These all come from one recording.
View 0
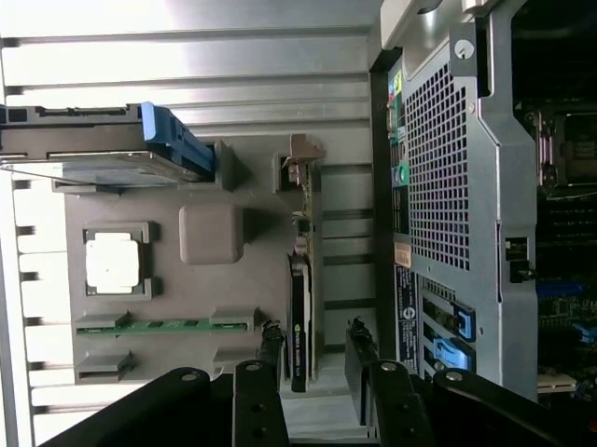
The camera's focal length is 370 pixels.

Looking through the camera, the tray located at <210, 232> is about 7 inches away.
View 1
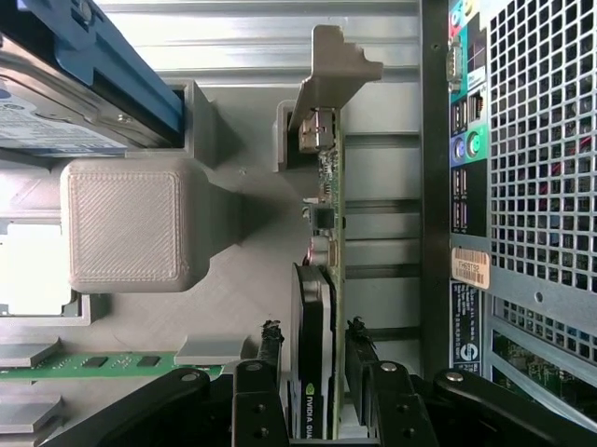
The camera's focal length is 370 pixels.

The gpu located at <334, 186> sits 6 inches from the camera.
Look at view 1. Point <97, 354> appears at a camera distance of 8 inches.
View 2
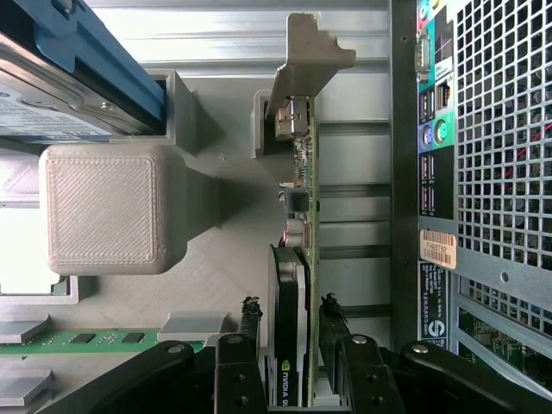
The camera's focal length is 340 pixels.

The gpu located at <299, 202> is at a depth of 6 inches.
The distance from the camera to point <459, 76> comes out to 6 inches.
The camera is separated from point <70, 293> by 8 inches.
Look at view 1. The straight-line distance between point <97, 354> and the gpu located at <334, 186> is 7 inches.
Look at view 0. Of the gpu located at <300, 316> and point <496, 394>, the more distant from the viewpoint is the gpu located at <300, 316>.
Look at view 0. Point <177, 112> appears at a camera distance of 12 inches.
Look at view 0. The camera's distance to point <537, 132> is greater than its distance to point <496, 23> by 5 inches.
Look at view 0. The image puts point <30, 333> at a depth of 13 inches.
